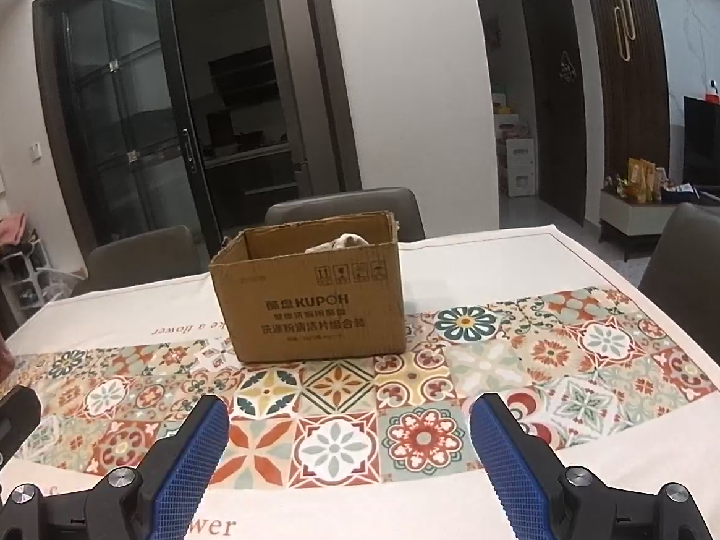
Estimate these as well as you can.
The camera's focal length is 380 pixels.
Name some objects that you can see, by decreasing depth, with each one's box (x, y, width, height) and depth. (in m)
- white storage drawer: [506, 161, 30, 36]; 3.394 m
- white storage drawer: [493, 114, 27, 26]; 3.394 m
- white storage drawer: [502, 138, 33, 29]; 3.276 m
- dark gray chair: [72, 225, 131, 71]; 0.902 m
- dark gray chair: [265, 187, 161, 55]; 0.861 m
- brown cardboard box: [210, 212, 195, 151]; 0.465 m

